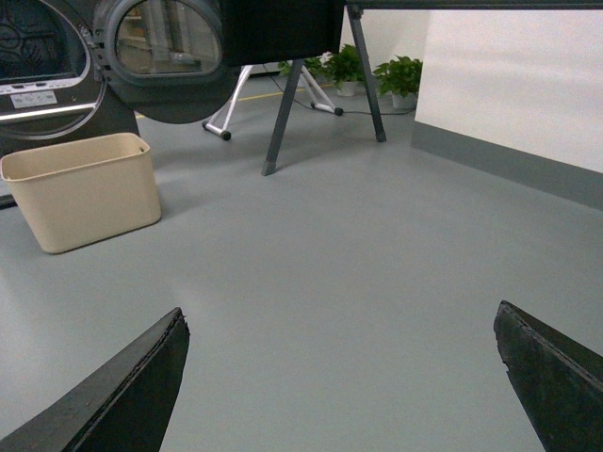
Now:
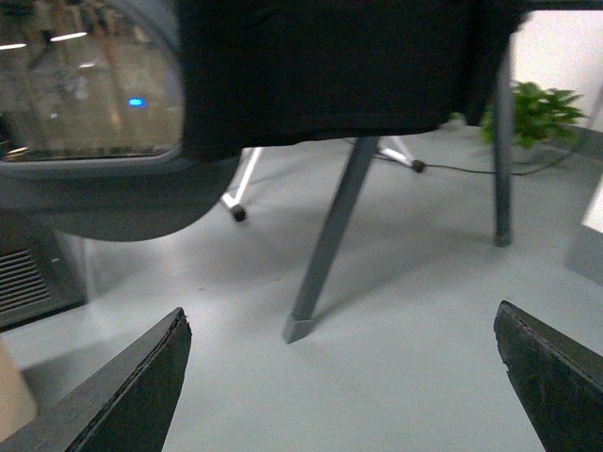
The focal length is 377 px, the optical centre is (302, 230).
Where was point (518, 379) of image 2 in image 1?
on the gripper
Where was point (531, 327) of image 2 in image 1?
on the gripper
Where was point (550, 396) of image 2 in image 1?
on the gripper
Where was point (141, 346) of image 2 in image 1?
on the gripper
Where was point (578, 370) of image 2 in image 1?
on the gripper
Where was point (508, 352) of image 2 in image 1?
on the gripper
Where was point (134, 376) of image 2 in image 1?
on the gripper
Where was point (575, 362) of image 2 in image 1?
on the gripper
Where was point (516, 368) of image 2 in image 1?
on the gripper
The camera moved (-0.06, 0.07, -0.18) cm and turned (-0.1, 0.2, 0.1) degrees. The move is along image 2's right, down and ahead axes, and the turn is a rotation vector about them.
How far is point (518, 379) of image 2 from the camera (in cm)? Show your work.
Same point in image 1: it moves with the camera, so can't triangulate
Depth ~ 9.0 cm
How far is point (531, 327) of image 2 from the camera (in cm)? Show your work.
Same point in image 1: it moves with the camera, so can't triangulate
Depth ~ 8.6 cm
